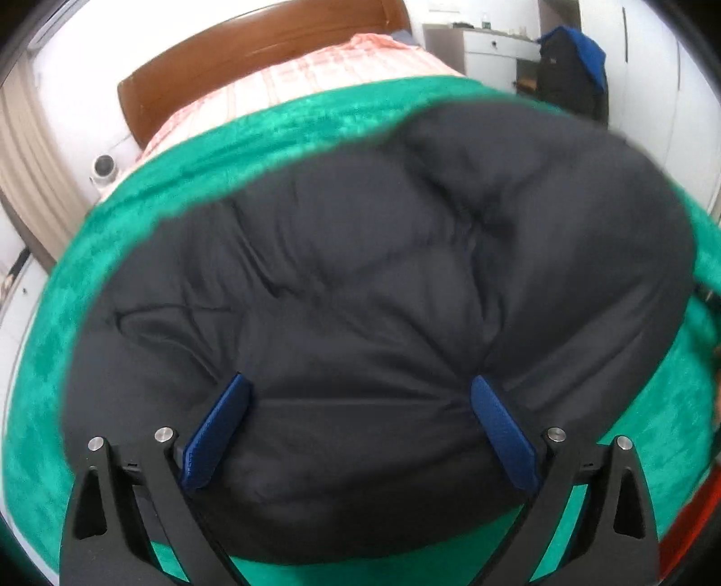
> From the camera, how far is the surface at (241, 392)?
The distance from the camera to the surface at (241, 392) is 9.9 cm.
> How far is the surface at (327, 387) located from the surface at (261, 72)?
Straight-line distance, the surface at (327, 387) to the surface at (261, 72): 159.3 cm.
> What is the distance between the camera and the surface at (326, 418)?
Along the camera's viewing axis, the surface at (326, 418) is 10.5 cm out.
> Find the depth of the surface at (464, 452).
Looking through the camera, the surface at (464, 452) is about 9.1 cm away.
